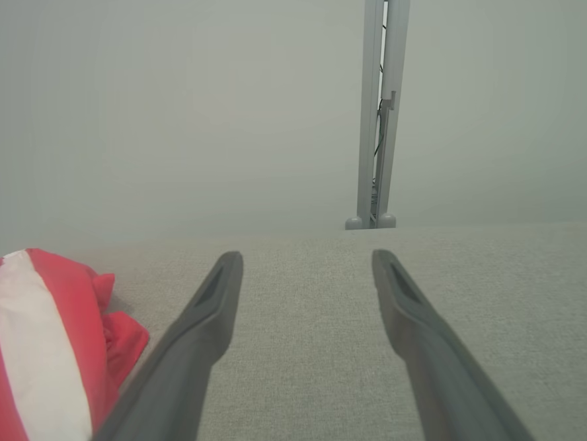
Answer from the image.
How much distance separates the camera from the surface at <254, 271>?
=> 37.0 centimeters
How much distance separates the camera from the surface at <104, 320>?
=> 27.8 centimeters
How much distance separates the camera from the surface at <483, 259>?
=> 35.2 centimeters
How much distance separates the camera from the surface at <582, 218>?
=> 70.7 centimeters
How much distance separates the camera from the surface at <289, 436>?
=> 20.2 centimeters
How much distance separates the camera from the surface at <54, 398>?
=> 19.3 centimeters
